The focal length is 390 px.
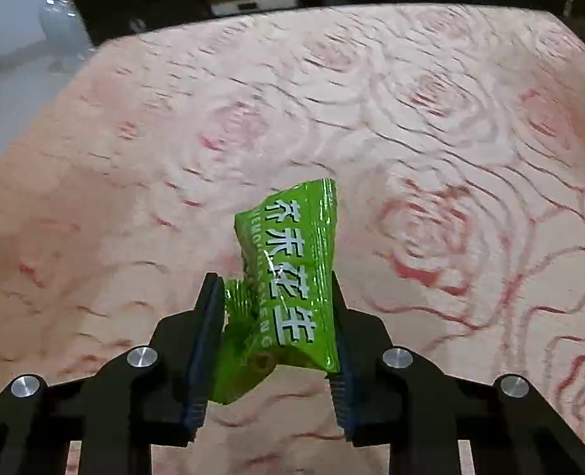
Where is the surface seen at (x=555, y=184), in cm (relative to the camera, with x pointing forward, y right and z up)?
(21.5, 17.5, 2.9)

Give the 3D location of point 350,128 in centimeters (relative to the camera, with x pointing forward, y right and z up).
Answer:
(27.7, 4.3, 7.9)

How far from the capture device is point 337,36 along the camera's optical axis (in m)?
0.37

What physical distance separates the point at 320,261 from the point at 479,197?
16.3 centimetres

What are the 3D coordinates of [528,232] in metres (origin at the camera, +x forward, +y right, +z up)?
(0.200, 0.138, -0.001)

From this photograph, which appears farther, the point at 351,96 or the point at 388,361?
the point at 351,96

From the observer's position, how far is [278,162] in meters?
0.27

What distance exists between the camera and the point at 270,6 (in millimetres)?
1134

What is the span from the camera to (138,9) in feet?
3.65

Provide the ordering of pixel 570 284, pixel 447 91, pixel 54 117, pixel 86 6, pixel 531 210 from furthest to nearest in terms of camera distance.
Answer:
pixel 86 6
pixel 54 117
pixel 447 91
pixel 531 210
pixel 570 284

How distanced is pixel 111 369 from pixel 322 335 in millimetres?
48

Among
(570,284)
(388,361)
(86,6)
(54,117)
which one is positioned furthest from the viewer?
(86,6)

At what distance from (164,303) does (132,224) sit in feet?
0.23

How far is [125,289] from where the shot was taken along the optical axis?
21.8 centimetres

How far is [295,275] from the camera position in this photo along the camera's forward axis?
9.9 cm

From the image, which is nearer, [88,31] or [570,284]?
[570,284]

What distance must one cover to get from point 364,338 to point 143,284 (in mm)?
166

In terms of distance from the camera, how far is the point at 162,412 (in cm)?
6.9

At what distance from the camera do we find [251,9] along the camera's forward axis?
3.759ft

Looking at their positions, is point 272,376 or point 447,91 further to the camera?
point 447,91

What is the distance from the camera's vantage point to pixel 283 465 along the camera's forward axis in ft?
0.49

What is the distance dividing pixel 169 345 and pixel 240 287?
0.03 meters

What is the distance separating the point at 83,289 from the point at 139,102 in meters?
0.21
